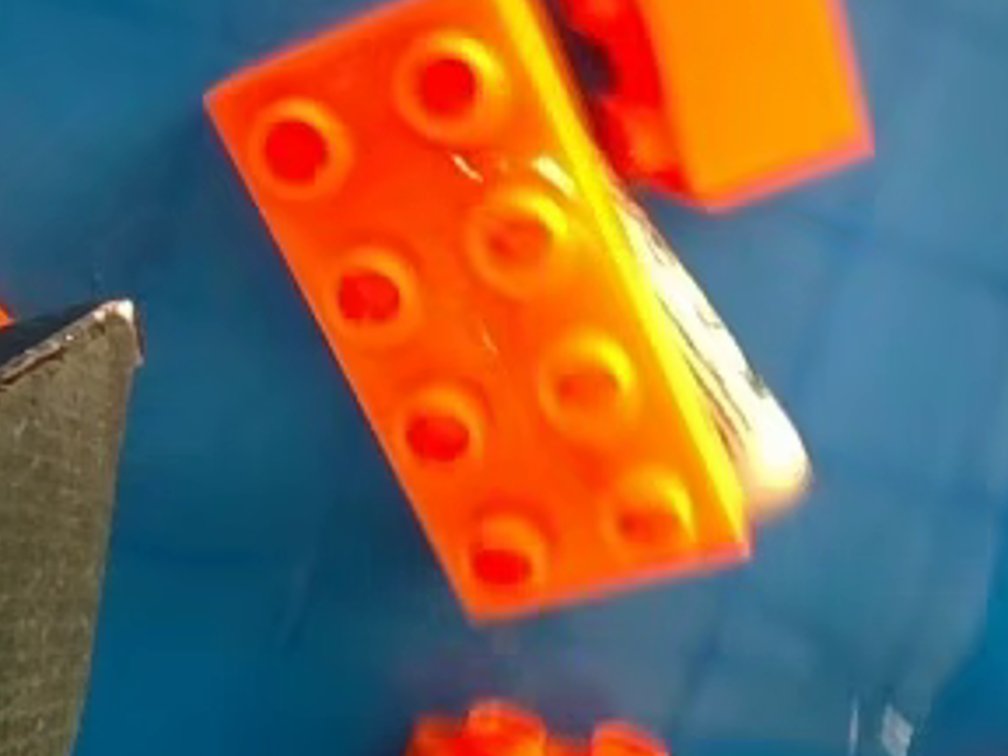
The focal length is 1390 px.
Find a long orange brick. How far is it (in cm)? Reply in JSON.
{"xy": [488, 281], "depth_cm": 12.7}
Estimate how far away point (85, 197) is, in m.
0.132
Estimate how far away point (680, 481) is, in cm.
13.4
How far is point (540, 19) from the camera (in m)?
0.137
